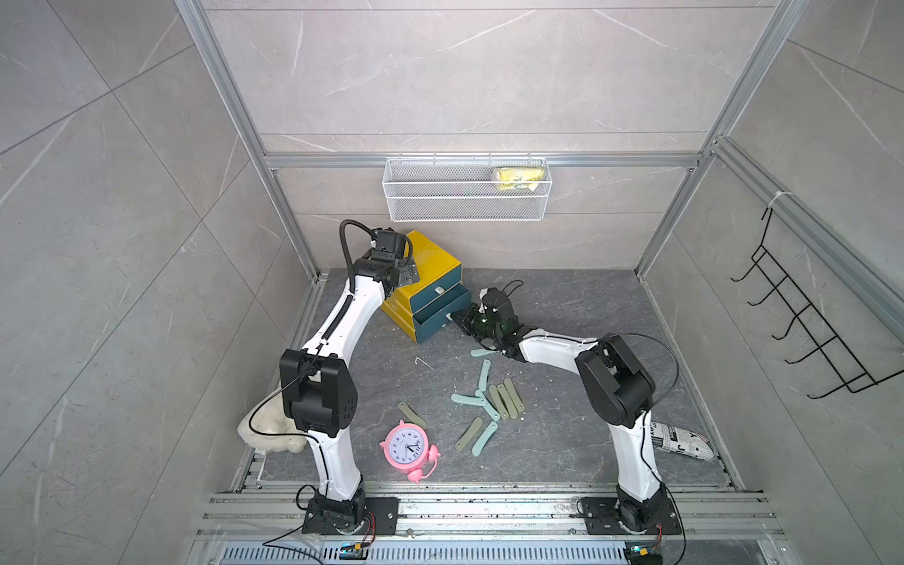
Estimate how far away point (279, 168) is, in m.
0.937
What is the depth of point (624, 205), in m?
1.065
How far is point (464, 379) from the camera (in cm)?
96.4
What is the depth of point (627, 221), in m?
1.115
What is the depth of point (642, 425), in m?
0.578
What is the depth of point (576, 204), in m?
1.058
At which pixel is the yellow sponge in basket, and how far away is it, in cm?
(509, 178), 86.5 cm
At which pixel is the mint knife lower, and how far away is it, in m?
(478, 447), 0.844 m
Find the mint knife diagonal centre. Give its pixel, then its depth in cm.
(491, 413), 89.7 cm
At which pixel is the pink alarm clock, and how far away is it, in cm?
(407, 447), 82.2 cm
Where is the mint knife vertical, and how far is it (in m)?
(483, 377), 0.960 m
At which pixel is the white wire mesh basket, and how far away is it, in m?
(491, 189), 0.912 m
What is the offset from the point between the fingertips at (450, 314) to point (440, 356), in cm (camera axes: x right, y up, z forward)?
-2.9, -12.5, 4.5
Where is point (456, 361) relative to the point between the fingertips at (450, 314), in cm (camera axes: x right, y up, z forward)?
1.8, -13.9, 3.7
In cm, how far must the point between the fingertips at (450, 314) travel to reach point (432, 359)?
14.9
